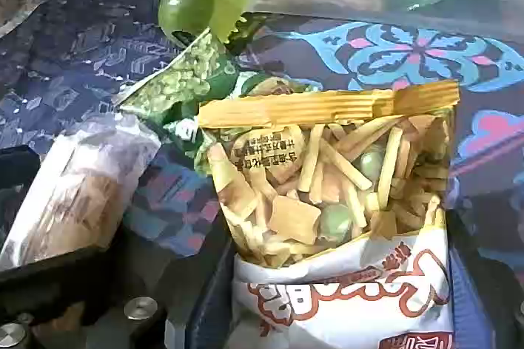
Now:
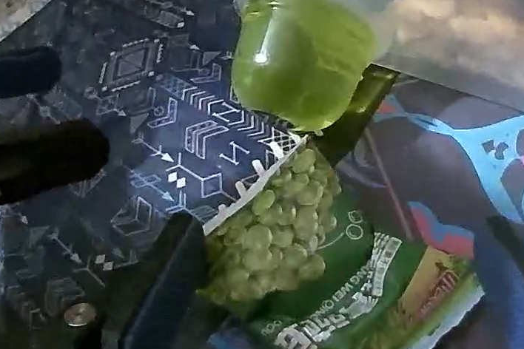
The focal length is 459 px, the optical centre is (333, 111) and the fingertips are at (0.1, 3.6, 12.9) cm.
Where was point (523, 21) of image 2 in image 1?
out of view
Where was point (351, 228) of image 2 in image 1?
[228, 68]
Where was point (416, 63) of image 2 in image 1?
[280, 4]
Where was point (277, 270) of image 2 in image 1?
[181, 91]
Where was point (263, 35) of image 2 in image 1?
out of view
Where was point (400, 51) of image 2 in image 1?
out of view
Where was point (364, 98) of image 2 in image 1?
[246, 29]
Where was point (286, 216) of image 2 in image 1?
[190, 64]
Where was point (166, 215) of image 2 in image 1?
[117, 102]
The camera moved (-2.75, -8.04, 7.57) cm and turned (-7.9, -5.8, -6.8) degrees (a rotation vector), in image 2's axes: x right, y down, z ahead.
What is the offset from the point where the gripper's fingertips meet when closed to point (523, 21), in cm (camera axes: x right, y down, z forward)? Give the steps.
Same point in image 1: out of view, so can't triangulate
Depth by eye ≈ 12.8 cm
Right of the camera ≈ 5.7 cm
Down from the camera ≈ -2.7 cm
From the fingertips = (right, down, depth) - fingertips = (5.7, -2.7, 12.8) - (0.1, 3.6, 12.9) = (5.6, -6.3, -0.1) cm
Between the fingers? no
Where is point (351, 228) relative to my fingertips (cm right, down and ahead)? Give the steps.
Same point in image 1: (228, 68)
Lens distortion: small
With the camera's turn undone = (228, 68) rotated by (7.9, 5.8, 6.8) degrees = (284, -5)
Shift in y = -5 - 228 = -233 px
Pixels from centre = -5 - 111 = -116 px
Depth = (focal length · move down - pixels from centre · move ahead) / shift = (459 · (-8.04) - (-116) · 7.57) / (-233) = (-3690.36 - (-878.12)) / (-233) = -2812.24 / (-233) = 12.1 cm
Right of the camera = (x - centre x) · depth / focal length = (351 - 333) · 12.1 / 459 = 0.5 cm
Down from the camera = (y - centre y) · depth / focal length = (228 - 111) · 12.1 / 459 = 3.1 cm
From the fingertips = (right, down, depth) - fingertips = (0.5, 3.1, 12.1) - (0.1, 3.6, 12.9) = (0.4, -0.5, -0.8) cm
Between the fingers? yes
